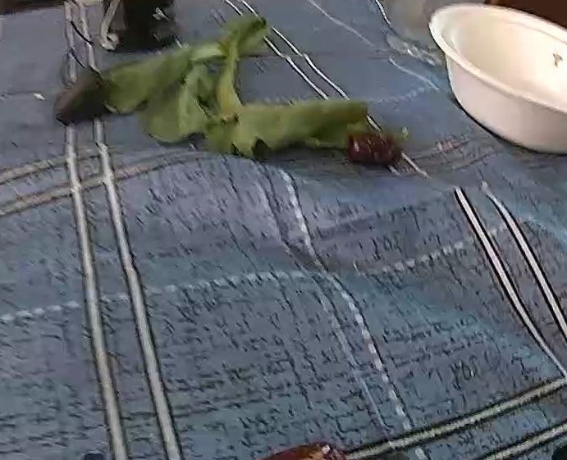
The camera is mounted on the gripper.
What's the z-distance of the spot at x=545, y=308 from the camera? 179 mm.
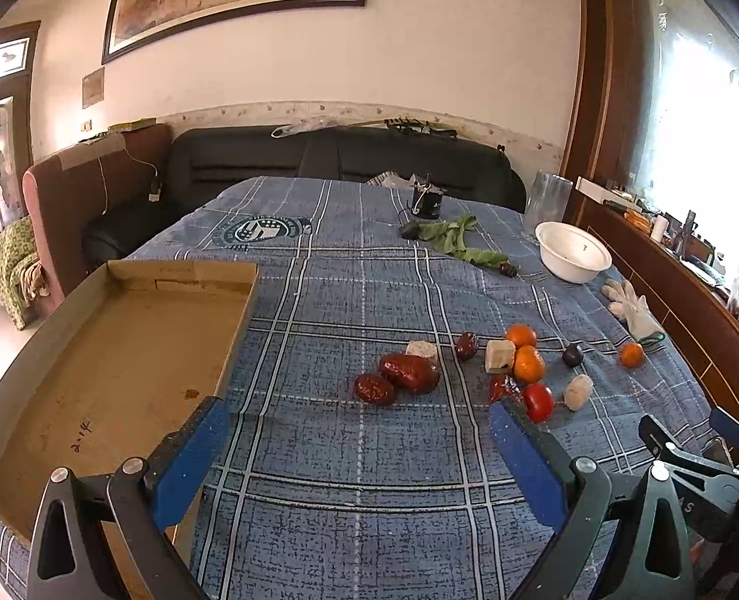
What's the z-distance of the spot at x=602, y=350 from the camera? 291 mm.
